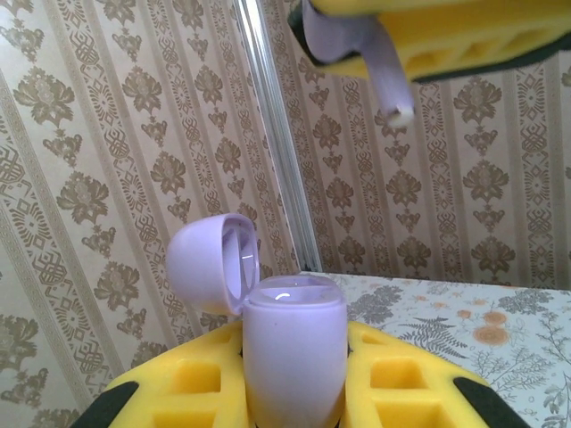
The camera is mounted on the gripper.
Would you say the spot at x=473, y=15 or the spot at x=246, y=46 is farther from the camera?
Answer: It would be the spot at x=246, y=46.
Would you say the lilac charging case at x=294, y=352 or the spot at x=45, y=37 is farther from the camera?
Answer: It would be the spot at x=45, y=37.
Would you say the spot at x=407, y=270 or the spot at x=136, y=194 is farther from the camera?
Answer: It would be the spot at x=407, y=270.
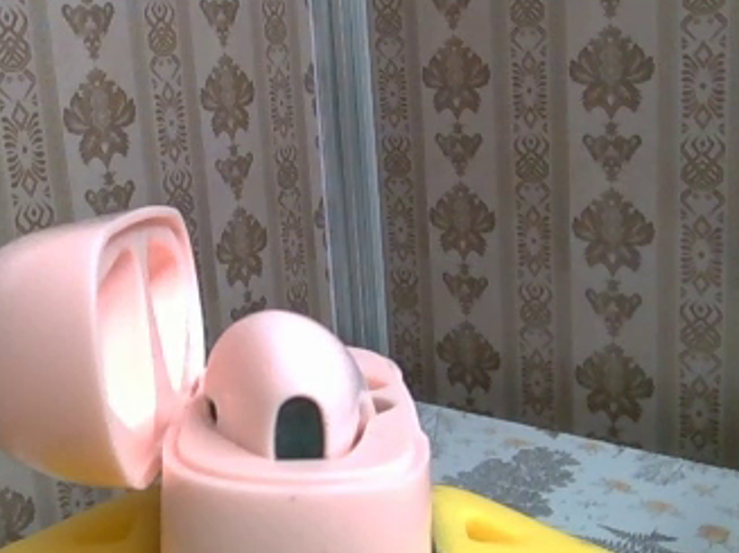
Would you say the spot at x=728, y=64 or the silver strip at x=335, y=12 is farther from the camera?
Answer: It would be the silver strip at x=335, y=12.
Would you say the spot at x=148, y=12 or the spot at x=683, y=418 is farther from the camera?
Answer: It would be the spot at x=683, y=418.
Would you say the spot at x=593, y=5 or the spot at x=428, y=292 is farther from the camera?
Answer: It would be the spot at x=428, y=292.
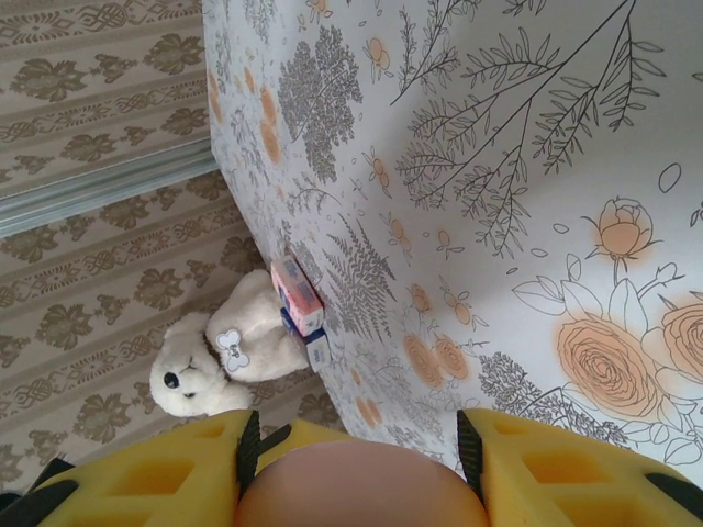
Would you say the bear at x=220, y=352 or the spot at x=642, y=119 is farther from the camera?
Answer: It would be the bear at x=220, y=352.
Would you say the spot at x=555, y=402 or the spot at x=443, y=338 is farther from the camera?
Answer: It would be the spot at x=443, y=338.
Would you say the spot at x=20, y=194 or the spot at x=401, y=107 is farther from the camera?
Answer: It would be the spot at x=20, y=194.
